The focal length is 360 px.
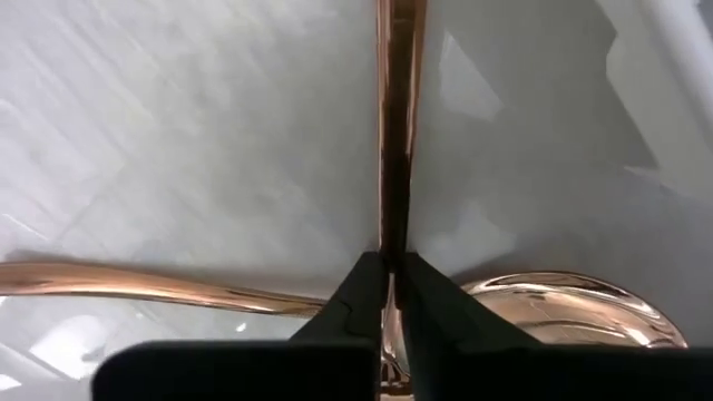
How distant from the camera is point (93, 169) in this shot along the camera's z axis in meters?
0.100

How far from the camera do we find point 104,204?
0.104 m

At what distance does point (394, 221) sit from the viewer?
0.100m

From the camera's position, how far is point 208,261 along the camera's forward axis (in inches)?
4.29

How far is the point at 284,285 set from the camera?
11.0cm

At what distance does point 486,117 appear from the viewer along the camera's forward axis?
0.289 feet

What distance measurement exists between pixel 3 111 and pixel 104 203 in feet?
0.108

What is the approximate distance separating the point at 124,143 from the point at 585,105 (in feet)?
0.388

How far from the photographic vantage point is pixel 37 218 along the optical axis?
0.351 feet

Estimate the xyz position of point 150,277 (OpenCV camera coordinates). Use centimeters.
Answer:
(-6.5, 2.4, 11.2)

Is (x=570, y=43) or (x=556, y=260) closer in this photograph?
(x=570, y=43)

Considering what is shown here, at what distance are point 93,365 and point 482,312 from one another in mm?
139

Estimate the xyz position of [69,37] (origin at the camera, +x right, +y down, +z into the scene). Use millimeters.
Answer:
(-70, -40, 87)

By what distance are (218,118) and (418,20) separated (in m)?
0.054

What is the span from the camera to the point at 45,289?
112 mm

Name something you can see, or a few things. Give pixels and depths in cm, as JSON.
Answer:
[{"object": "slim copper handle", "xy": [400, 123], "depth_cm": 9.0}]

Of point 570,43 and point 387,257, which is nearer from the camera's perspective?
point 570,43
